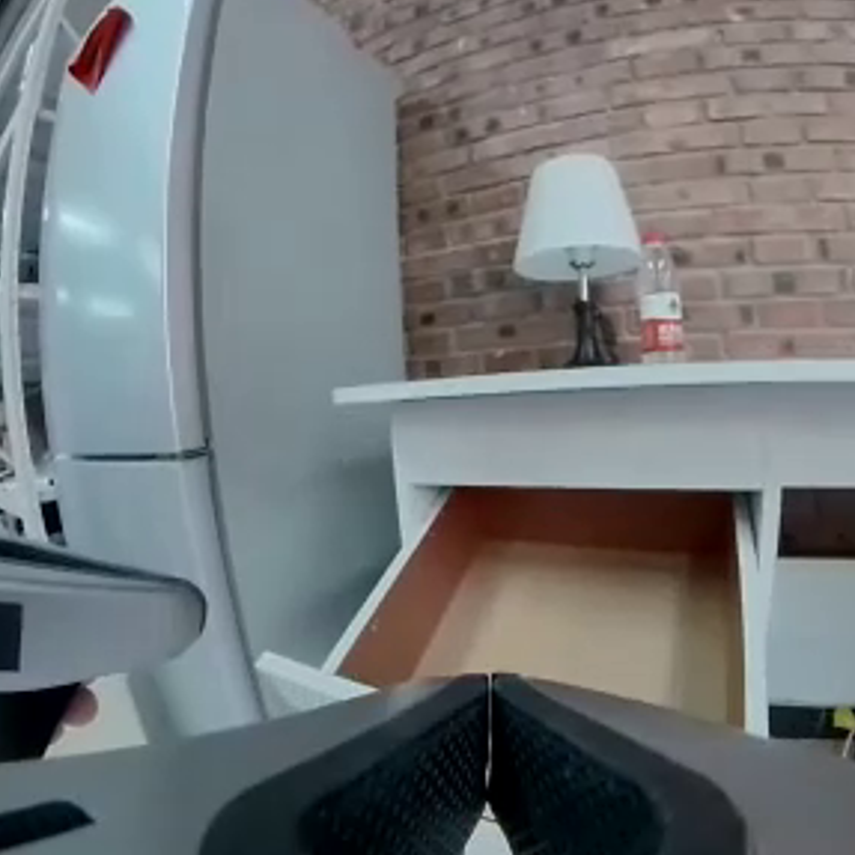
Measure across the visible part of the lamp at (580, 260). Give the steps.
Actual span ≈ 19.1 cm
Edges: (516, 260), (639, 260)
Span in the image = 639 − 516 = 123 px
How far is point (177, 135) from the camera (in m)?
0.418
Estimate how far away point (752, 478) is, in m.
0.300
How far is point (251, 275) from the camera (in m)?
0.560
